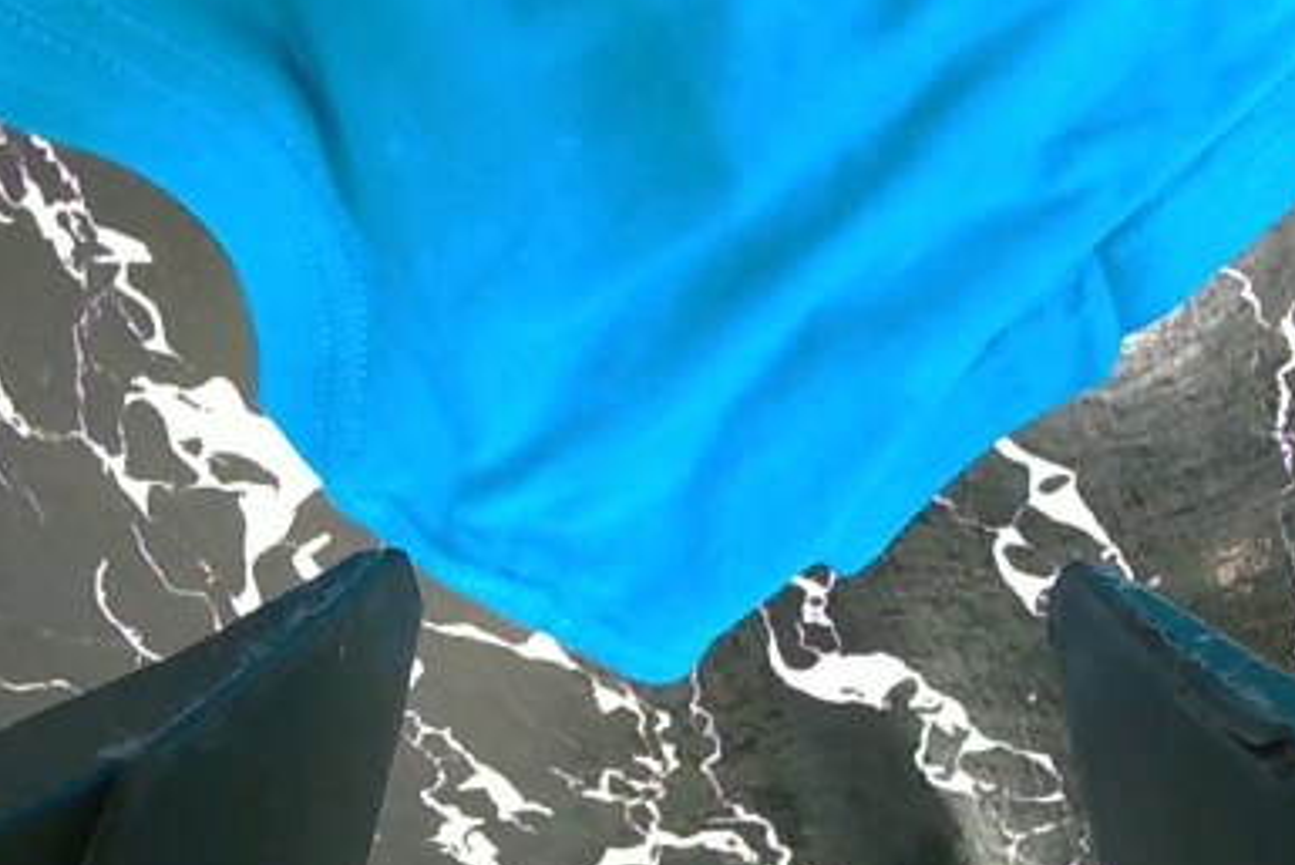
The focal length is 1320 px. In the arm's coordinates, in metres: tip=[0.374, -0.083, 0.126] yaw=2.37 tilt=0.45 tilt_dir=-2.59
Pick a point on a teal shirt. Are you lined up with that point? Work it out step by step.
Teal shirt: at (701, 42)
Spot straight below the gripper: (677, 307)
Error right in the picture ≈ 0.005 m
Error up in the picture ≈ 0.047 m
Picture right, in the arm's axes = (cos(yaw), sin(yaw)) = (cos(2.37), sin(2.37)) = (-0.717, 0.697)
Picture up, in the arm's axes = (-sin(yaw), cos(yaw)) = (-0.697, -0.717)
Move = error right * picture right + error up * picture up = 0.005 * (-0.717, 0.697) + 0.047 * (-0.697, -0.717) = (-0.036, -0.030) m
New position = tip + move = (0.374, -0.083) + (-0.036, -0.030) = (0.338, -0.113) m
Distance to move = sqrt((-0.036)^2 + (-0.030)^2) = 0.047 m
Lined up (within 0.02 m)? 0.047 >= 0.02, so no
